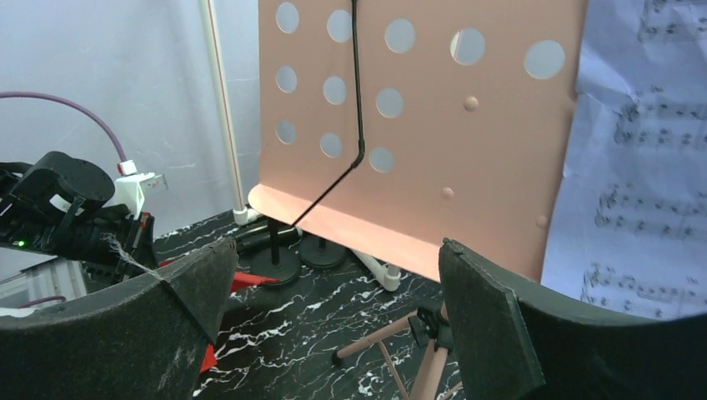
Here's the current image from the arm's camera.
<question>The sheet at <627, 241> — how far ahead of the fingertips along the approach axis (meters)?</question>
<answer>0.035 m</answer>
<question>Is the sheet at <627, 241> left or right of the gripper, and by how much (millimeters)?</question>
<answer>right 171 mm</answer>
